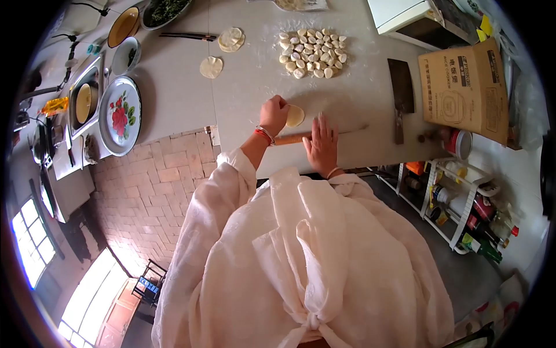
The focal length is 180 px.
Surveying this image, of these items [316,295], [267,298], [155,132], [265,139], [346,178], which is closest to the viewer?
[316,295]

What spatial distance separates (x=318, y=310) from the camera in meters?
0.118

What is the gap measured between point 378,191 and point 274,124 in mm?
980

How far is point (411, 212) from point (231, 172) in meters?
0.843

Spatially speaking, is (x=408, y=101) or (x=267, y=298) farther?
(x=408, y=101)

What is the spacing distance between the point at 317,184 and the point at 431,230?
0.720 metres

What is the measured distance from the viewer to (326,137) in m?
0.482

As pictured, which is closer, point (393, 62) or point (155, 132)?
point (393, 62)

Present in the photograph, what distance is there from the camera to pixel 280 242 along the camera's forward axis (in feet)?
0.621

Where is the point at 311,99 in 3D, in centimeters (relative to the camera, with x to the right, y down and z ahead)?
(8.3, -21.8, 48.1)

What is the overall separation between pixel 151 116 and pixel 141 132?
0.243ft

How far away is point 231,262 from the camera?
17.7 cm

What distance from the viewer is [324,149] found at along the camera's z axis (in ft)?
1.573

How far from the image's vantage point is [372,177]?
1.156m

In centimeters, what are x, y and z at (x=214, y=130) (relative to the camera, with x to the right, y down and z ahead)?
(-22.0, -14.4, 53.1)

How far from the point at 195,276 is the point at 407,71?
784 millimetres

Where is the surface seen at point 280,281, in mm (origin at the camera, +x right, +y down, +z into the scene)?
(-2, 105, 154)

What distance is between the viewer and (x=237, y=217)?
0.240m

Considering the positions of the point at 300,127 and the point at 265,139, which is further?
the point at 300,127

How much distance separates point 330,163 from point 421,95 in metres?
0.457

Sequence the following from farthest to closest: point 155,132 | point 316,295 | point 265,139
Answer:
point 155,132 → point 265,139 → point 316,295

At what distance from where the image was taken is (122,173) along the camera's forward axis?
4.405ft

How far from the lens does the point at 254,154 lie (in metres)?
0.379
